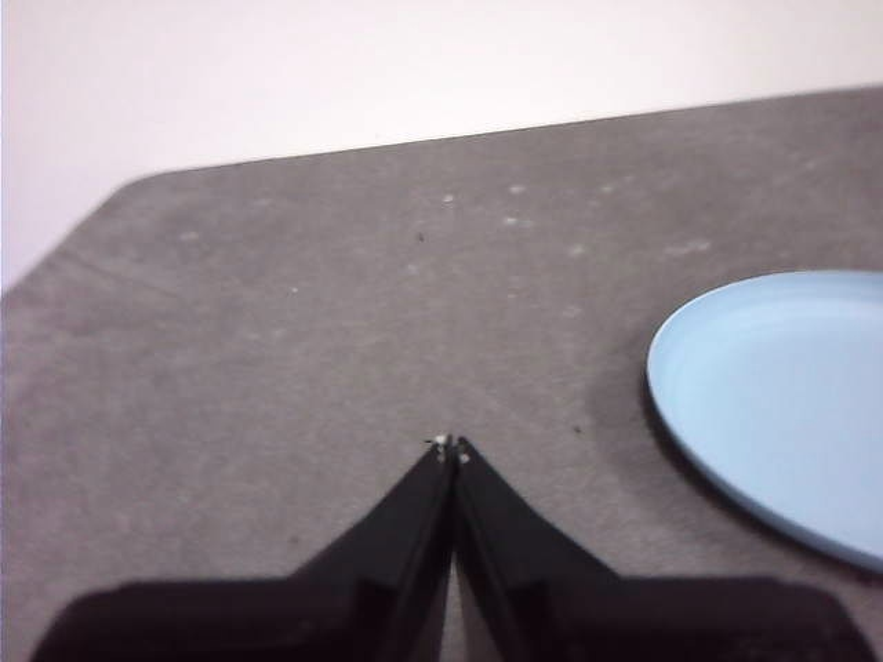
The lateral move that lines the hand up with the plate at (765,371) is 6.3 inches right.
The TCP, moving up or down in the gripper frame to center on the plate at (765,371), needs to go 2.4 inches down.
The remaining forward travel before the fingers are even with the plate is 7.1 inches.
